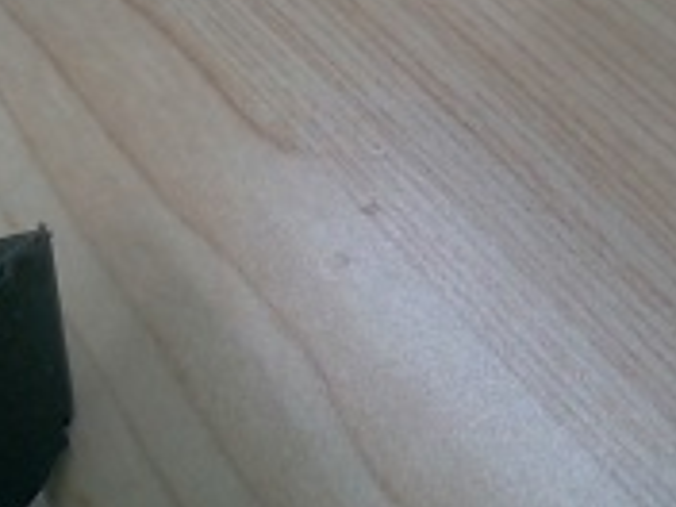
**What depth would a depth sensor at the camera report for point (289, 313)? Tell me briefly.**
Point (289, 313) has a depth from the camera of 10.1 centimeters.

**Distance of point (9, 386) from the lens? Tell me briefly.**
The camera sees point (9, 386) at a depth of 7.7 centimeters.

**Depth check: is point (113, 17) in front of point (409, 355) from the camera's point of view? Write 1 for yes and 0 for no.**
0

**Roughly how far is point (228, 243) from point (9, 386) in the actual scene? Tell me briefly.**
The Euclidean distance from point (228, 243) to point (9, 386) measures 3.5 centimeters.

